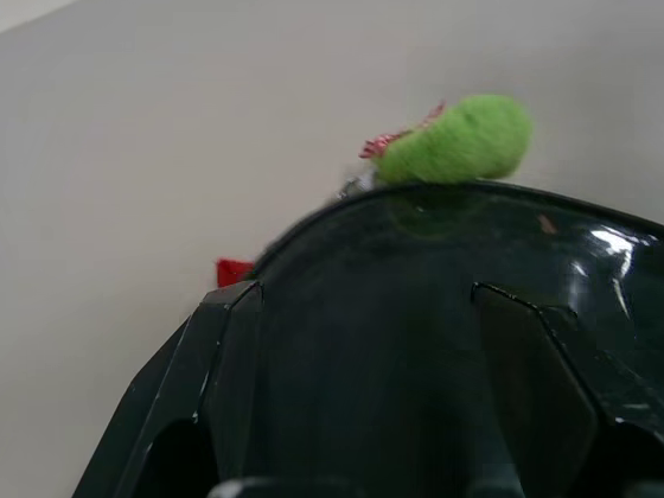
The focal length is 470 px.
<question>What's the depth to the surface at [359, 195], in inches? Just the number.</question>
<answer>7.0</answer>
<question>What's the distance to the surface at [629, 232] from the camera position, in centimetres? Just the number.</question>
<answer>16.8</answer>
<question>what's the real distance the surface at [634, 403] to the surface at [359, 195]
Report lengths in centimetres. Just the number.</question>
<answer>12.6</answer>
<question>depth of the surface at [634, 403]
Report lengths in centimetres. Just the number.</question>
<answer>6.1</answer>
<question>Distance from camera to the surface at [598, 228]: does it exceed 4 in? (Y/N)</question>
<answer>Y</answer>
